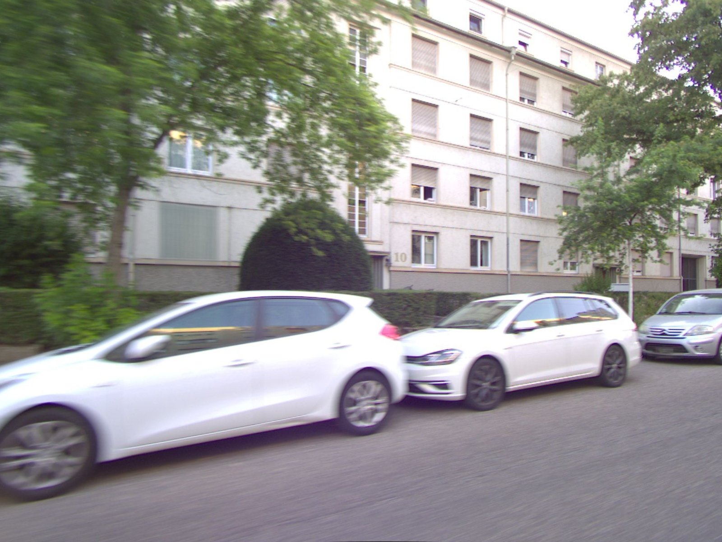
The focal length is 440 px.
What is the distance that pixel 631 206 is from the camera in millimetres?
14916

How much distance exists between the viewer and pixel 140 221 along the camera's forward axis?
616 inches

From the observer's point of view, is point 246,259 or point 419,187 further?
point 419,187

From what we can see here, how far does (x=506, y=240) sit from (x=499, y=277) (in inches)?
77.3

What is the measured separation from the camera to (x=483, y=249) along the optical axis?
23.7m

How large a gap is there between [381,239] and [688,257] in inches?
1125

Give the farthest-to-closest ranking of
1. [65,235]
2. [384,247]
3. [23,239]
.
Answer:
[384,247] > [65,235] > [23,239]

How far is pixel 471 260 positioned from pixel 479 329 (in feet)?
67.2

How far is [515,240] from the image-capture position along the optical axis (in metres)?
23.9

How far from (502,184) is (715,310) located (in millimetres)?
15521

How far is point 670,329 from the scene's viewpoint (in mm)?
8824

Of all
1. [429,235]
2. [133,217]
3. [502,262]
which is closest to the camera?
[133,217]

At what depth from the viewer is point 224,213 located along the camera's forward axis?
16902 millimetres

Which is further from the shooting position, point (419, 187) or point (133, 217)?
point (419, 187)

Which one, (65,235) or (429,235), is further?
(429,235)

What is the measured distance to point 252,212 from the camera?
17.4 meters

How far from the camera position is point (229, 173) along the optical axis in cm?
1703

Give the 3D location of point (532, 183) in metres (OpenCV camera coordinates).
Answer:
(9.73, -4.78, 24.72)

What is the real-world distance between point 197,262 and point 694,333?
1491 centimetres

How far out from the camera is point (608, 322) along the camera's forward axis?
681 centimetres

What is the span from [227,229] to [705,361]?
14.9m

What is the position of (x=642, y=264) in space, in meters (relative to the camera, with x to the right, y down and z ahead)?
(19.33, -0.44, 29.45)

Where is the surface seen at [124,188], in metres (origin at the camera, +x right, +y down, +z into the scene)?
(-4.17, -1.41, 8.12)
